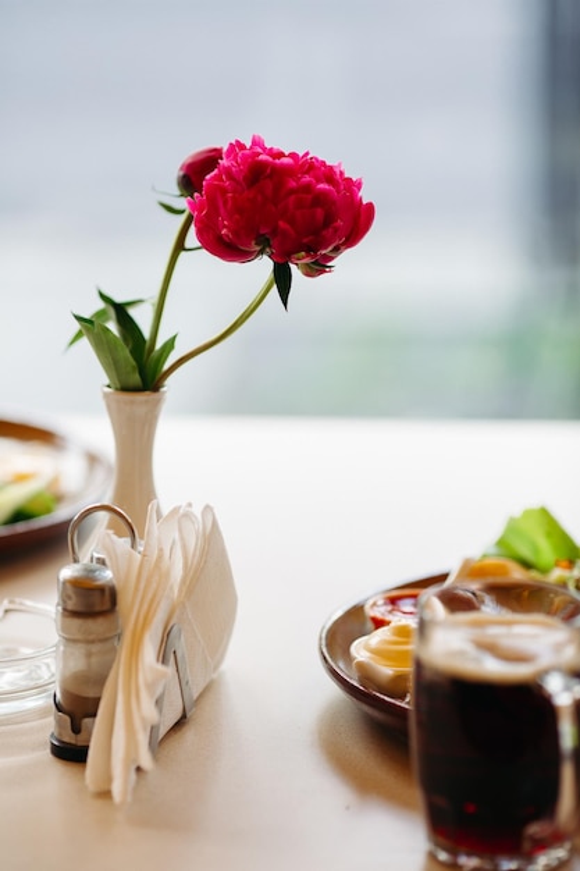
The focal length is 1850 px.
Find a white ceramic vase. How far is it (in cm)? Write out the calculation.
Location: (132, 452)
Edge pixels: (125, 534), (135, 391)
Apparent span = sqrt((135 - 125)**2 + (534 - 391)**2) = 143 px
True span ~ 7.7 cm
Depth = focal length * true span / apparent span = 1850 * 7.7 / 143 = 99.6 cm
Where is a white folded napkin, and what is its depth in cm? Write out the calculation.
Location: (148, 617)
Edge pixels: (114, 800), (206, 505)
Apparent span = sqrt((206 - 114)**2 + (800 - 505)**2) = 309 px
True span ~ 14.6 cm
Depth = focal length * true span / apparent span = 1850 * 14.6 / 309 = 87.4 cm
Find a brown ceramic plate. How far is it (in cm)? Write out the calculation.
Location: (345, 671)
Edge pixels: (356, 603), (381, 724)
Apparent span = sqrt((381 - 356)**2 + (724 - 603)**2) = 124 px
True span ~ 6.3 cm
Depth = focal length * true span / apparent span = 1850 * 6.3 / 124 = 94.0 cm
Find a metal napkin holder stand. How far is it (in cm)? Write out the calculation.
Location: (171, 633)
Edge pixels: (93, 505), (185, 717)
Apparent span = sqrt((185 - 93)**2 + (717 - 505)**2) = 231 px
True span ~ 11.1 cm
Depth = focal length * true span / apparent span = 1850 * 11.1 / 231 = 88.9 cm
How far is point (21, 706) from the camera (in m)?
0.92
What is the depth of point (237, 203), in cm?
87.0
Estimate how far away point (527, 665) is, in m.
0.74
